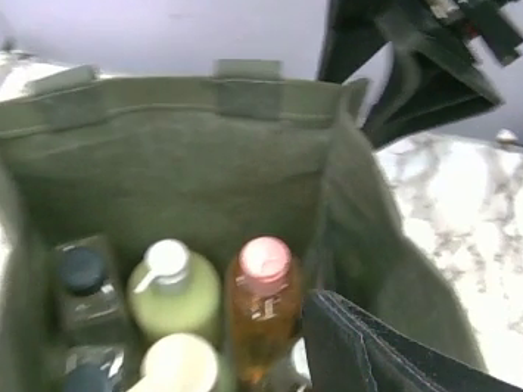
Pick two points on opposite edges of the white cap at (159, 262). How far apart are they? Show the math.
Physical size ≈ 3.1 cm
Edge pixels: (154, 243), (165, 283)
Size in the image = √((165 − 154)² + (283 − 243)²) = 41 px
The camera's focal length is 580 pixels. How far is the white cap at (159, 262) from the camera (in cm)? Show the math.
Distance from the camera = focal length × physical size ÷ size in the image = 580 × 3.1 ÷ 41 = 43.9 cm
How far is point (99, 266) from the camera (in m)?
0.420
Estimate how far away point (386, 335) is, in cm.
10.8
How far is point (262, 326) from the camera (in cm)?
40.3
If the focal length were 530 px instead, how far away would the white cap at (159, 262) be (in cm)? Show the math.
Distance from the camera = focal length × physical size ÷ size in the image = 530 × 3.1 ÷ 41 = 40.1 cm
